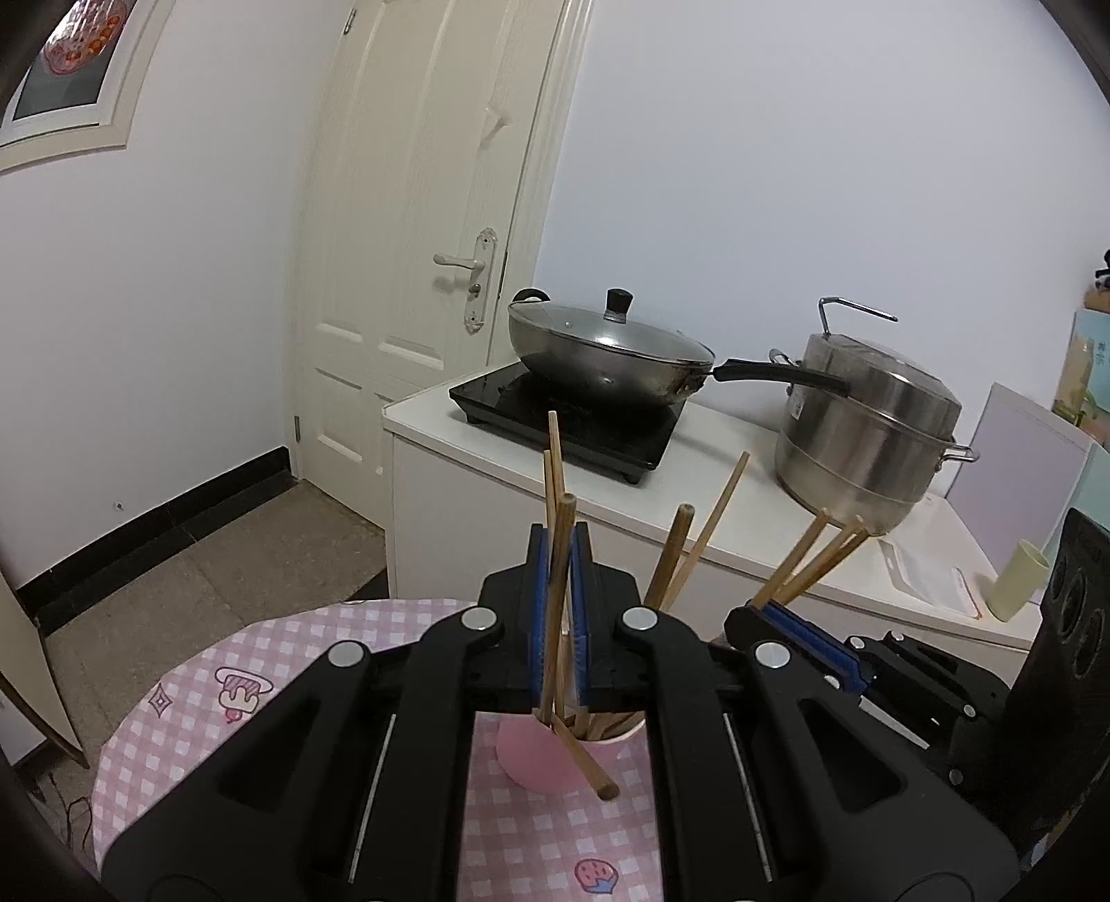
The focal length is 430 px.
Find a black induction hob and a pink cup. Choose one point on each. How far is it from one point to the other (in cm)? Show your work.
Black induction hob: at (626, 443), depth: about 51.8 cm
Pink cup: at (533, 756), depth: about 19.2 cm
Gap in the image plane: about 19.4 cm
Depth gap = 51.8 - 19.2 = 32.6 cm
Total distance = sqrt(gap in the image plane^2 + depth gap^2) = sqrt(19.4^2 + 32.6^2) = 37.9 cm
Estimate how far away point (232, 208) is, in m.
0.938
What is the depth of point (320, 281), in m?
1.179
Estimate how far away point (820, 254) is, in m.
0.672
